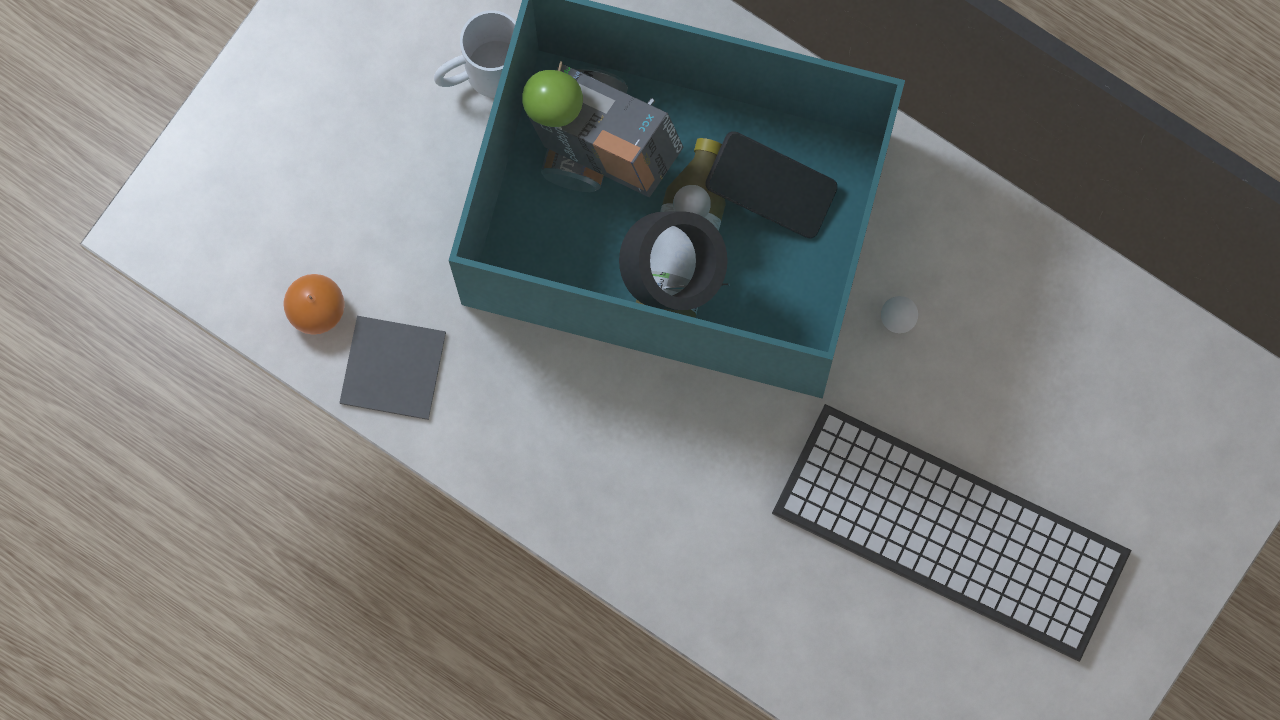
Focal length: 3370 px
The picture puts the box near 616,136 at a depth of 3.5 m.
From the lens, the tile near 392,367 is about 3.6 m away.
The camera sees the point at 719,228 at a depth of 3.6 m.
distance from the ball near 692,200 to the point at 644,233 is roughly 0.1 m
The depth at the phone near 771,184 is 3.6 m.
The ball near 692,200 appears at a camera distance of 3.5 m.
Looking through the camera, the point at 1019,513 is about 3.6 m away.
